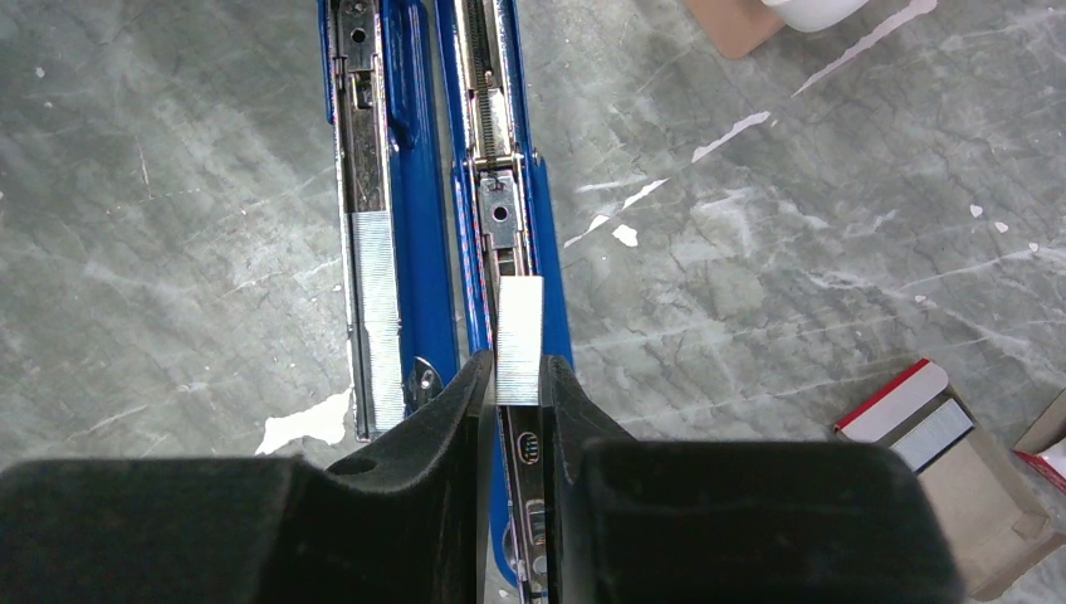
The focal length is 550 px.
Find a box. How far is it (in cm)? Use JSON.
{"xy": [915, 418], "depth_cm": 18.3}
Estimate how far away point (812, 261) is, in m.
0.189
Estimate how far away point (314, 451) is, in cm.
19.4
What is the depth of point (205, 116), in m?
0.186
